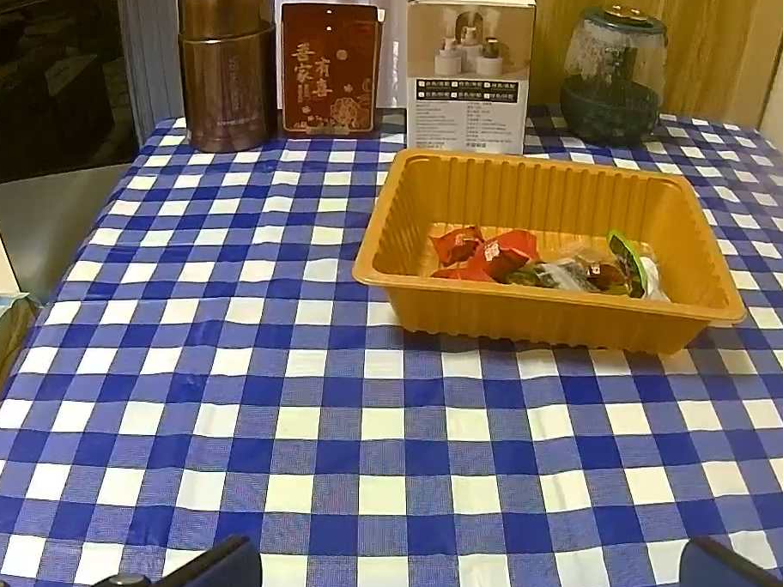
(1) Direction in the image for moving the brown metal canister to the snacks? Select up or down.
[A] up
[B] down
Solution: B
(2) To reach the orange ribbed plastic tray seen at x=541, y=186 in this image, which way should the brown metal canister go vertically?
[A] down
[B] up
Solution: A
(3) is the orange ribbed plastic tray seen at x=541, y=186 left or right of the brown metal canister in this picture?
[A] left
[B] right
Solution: B
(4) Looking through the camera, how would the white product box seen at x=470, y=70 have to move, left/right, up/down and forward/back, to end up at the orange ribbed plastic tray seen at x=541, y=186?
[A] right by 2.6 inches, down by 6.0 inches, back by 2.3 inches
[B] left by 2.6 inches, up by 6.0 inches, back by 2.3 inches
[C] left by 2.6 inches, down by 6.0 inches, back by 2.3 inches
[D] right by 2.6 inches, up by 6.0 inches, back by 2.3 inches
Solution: A
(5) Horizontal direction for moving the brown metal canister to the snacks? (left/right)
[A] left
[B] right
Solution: B
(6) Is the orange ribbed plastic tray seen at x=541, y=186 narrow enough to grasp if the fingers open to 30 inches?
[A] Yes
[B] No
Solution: A
